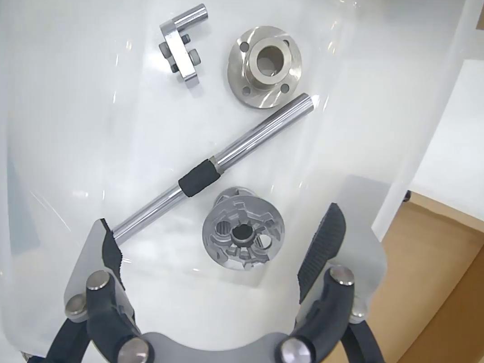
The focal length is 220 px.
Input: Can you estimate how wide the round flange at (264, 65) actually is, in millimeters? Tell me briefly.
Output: The span of the round flange at (264, 65) from edge to edge is 59mm.
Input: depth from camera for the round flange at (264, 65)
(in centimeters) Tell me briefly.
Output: The camera sees the round flange at (264, 65) at a depth of 16.6cm.
